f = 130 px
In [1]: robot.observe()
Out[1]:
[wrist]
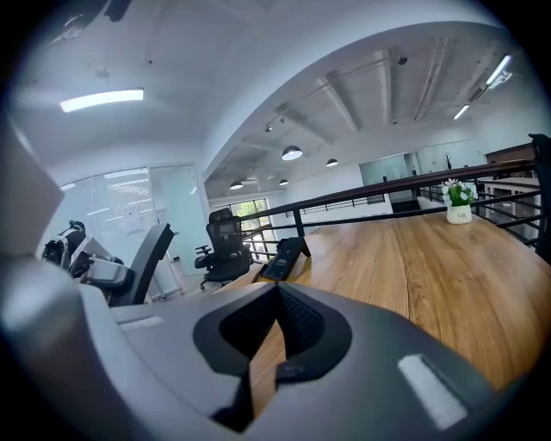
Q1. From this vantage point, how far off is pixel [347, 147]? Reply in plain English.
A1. Estimated at 5.00 m.

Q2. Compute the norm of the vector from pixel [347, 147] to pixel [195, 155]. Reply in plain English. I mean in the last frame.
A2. About 5.78 m apart.

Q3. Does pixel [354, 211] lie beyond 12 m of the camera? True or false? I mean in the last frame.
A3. false

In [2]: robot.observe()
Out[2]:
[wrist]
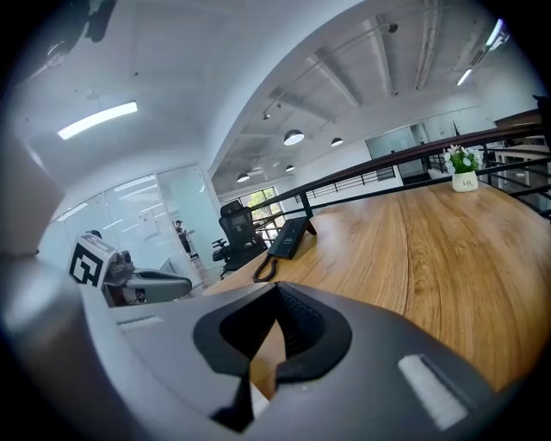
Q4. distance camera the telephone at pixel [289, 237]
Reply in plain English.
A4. About 0.49 m from the camera.

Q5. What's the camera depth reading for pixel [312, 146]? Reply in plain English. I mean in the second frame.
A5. Close to 5.68 m.

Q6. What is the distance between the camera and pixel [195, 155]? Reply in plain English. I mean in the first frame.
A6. Estimated at 2.45 m.

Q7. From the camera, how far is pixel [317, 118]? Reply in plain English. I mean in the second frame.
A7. Roughly 4.20 m from the viewpoint.

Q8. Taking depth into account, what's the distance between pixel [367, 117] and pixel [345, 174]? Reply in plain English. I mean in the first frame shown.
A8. Close to 2.60 m.

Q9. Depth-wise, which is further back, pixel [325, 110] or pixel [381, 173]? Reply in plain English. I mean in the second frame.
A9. That's pixel [381, 173].

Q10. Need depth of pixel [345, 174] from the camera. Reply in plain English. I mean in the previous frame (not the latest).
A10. Its depth is about 5.43 m.

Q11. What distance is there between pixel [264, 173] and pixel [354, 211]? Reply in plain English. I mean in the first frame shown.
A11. ~4.51 m

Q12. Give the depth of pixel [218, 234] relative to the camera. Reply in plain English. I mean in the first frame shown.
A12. Somewhere near 1.74 m.

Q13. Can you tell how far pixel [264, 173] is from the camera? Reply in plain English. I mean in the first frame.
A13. It's roughly 6.11 m from the lens.

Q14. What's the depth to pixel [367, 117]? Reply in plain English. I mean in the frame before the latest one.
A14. Pixel [367, 117] sits about 3.48 m away.

